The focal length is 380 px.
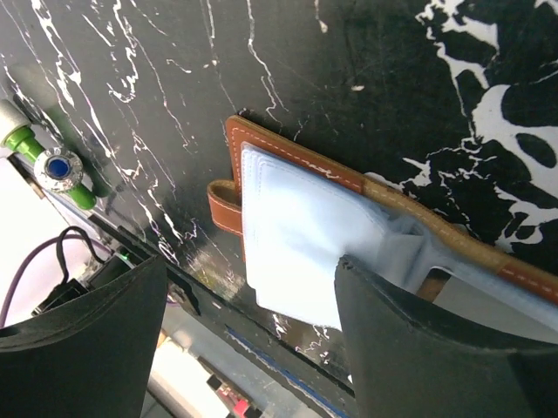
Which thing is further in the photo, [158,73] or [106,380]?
[158,73]

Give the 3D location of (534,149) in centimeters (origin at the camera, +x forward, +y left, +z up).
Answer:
(8.4, -5.5, 1.3)

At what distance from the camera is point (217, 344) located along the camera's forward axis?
528 millimetres

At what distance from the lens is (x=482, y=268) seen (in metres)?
0.107

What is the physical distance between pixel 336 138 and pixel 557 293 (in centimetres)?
7.0

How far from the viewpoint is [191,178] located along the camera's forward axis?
0.204m

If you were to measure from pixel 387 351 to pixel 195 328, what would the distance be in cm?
50.8

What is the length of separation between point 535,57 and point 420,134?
0.030 metres

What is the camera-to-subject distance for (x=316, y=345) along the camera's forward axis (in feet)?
0.856

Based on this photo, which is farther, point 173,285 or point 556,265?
point 173,285

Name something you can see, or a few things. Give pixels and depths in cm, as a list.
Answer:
- holder [303, 235]: 14.8 cm

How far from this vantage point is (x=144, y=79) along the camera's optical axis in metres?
0.166

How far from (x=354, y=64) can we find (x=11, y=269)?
76.7 cm

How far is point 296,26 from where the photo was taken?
100 mm

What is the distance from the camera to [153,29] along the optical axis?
137 mm

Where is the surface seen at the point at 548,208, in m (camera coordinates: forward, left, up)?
(0.091, -0.063, 0.000)

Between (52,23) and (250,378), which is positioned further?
(250,378)

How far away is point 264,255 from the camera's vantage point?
0.173 m
